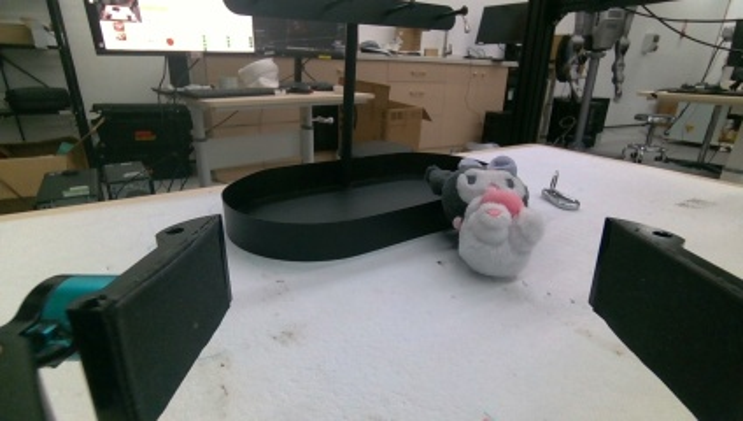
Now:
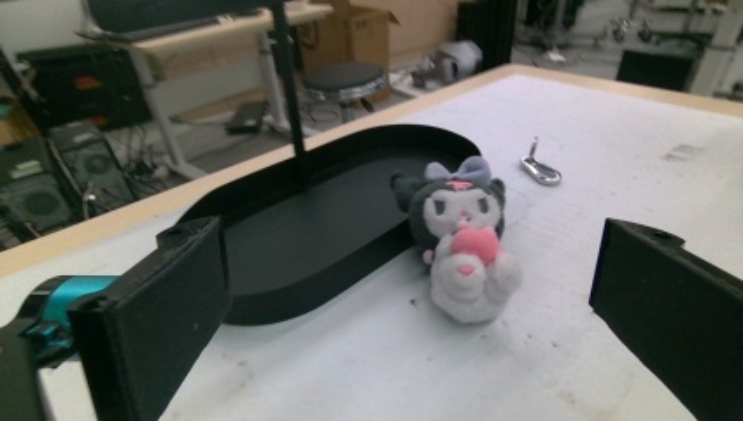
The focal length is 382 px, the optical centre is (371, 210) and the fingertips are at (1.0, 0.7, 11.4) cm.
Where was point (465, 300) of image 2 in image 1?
[491, 243]
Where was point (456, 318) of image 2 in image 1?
[480, 271]
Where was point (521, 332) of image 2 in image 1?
[540, 290]
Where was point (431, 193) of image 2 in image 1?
[465, 171]
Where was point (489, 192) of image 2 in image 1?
[515, 176]
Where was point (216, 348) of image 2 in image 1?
[256, 270]
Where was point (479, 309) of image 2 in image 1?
[502, 255]
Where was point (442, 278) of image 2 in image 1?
[471, 224]
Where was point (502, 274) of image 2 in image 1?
[525, 221]
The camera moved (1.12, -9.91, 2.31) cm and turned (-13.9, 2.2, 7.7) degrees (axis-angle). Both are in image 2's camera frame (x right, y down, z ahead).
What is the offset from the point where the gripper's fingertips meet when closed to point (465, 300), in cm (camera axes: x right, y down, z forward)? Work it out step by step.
Match in image 1: (491, 243)
Lens distortion: small
Corrected for the turn = (491, 243) rotated by (13.9, -2.2, -7.7) degrees = (474, 135)
Shift in y = 135 - 300 = -165 px
Pixels from centre = 135 - 210 = -75 px
Depth = (focal length * move down - pixels from centre * move ahead) / shift = (382 * (-9.91) - (-75) * 2.31) / (-165) = (-3785.62 - (-173.25)) / (-165) = -3612.37 / (-165) = 21.9 cm
Right of the camera = (x - centre x) * depth / focal length = (465 - 371) * 21.9 / 382 = 5.4 cm
Down from the camera = (y - centre y) * depth / focal length = (300 - 210) * 21.9 / 382 = 5.2 cm
From the fingertips = (right, down, depth) - fingertips = (5.4, 5.2, 21.9) - (1.0, 0.7, 11.4) = (4.4, 4.5, 10.5) cm
Between the fingers? no
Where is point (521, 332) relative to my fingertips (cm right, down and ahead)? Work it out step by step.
Match in image 1: (540, 290)
Lens distortion: small
Corrected for the turn = (540, 290) rotated by (13.9, -2.2, -7.7) degrees = (523, 174)
Shift in y = 174 - 332 = -158 px
Pixels from centre = 174 - 210 = -36 px
Depth = (focal length * move down - pixels from centre * move ahead) / shift = (382 * (-9.91) - (-36) * 2.31) / (-158) = (-3785.62 - (-83.16)) / (-158) = -3702.46 / (-158) = 23.4 cm
Right of the camera = (x - centre x) * depth / focal length = (521 - 371) * 23.4 / 382 = 9.2 cm
Down from the camera = (y - centre y) * depth / focal length = (332 - 210) * 23.4 / 382 = 7.5 cm
From the fingertips = (right, down, depth) - fingertips = (9.2, 7.5, 23.4) - (1.0, 0.7, 11.4) = (8.2, 6.8, 12.0) cm
Between the fingers? no
